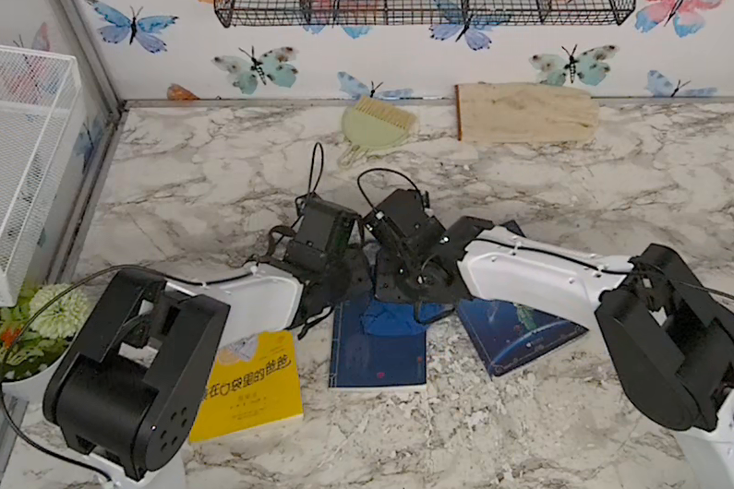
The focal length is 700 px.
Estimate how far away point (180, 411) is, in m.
0.51
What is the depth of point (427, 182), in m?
1.13
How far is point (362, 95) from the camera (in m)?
1.24
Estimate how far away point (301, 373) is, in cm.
92.0
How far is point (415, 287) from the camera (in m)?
0.81
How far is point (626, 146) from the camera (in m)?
1.18
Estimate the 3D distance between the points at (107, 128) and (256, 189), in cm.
35.8
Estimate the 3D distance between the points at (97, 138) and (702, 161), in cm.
104.8
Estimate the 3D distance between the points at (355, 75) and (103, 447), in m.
0.83
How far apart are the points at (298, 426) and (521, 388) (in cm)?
28.9
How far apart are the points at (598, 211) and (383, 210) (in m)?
0.45
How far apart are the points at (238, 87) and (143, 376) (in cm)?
80.8
